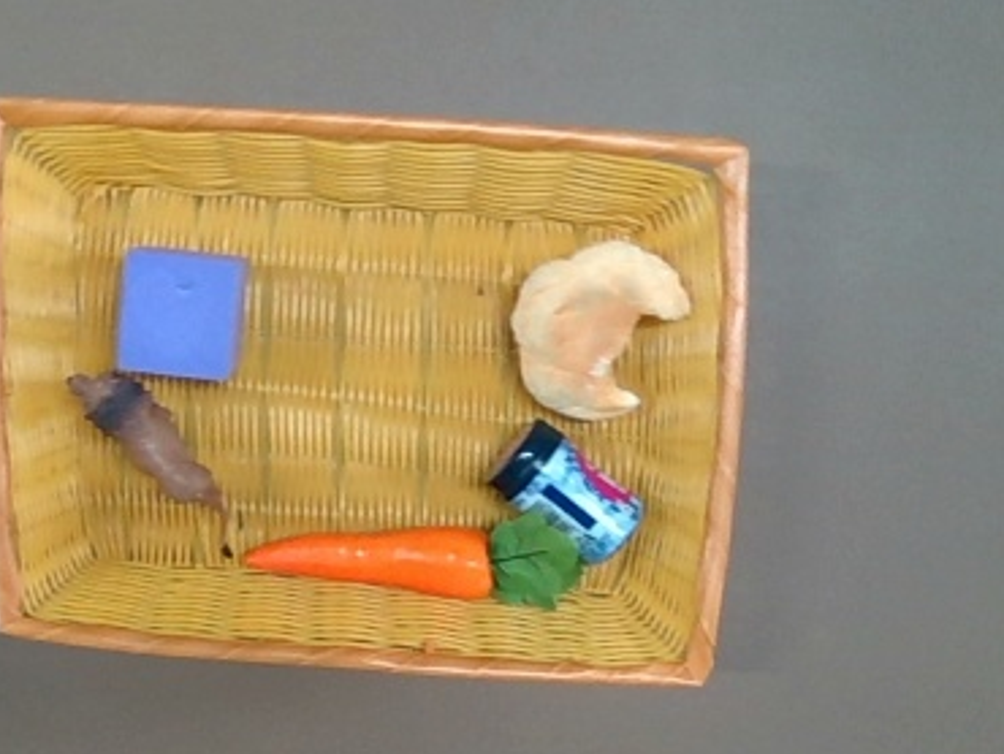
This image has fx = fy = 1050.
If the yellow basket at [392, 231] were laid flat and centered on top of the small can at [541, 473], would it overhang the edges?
yes

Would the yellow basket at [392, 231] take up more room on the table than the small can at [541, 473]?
yes

